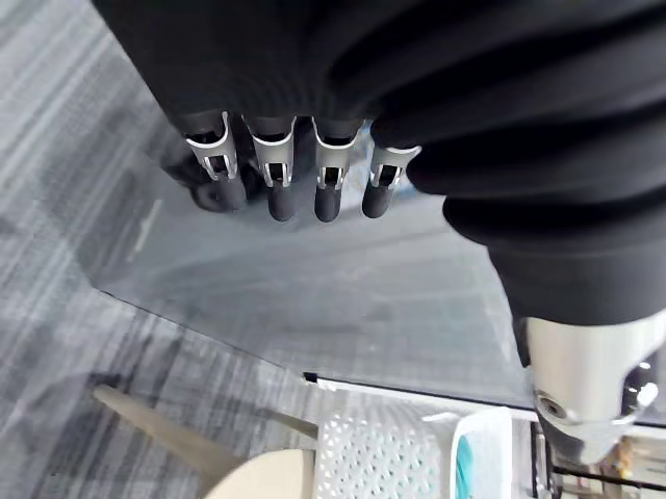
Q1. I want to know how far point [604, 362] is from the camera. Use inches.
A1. Roughly 3.6 inches.

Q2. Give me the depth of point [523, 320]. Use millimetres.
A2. Approximately 100 millimetres.

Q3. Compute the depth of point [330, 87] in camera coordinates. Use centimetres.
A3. 6.5 centimetres, roughly.

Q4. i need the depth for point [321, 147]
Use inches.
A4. Its depth is about 4.7 inches.

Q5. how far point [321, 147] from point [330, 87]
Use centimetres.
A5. roughly 5.7 centimetres

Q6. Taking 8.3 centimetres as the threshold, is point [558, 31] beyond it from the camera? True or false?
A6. false

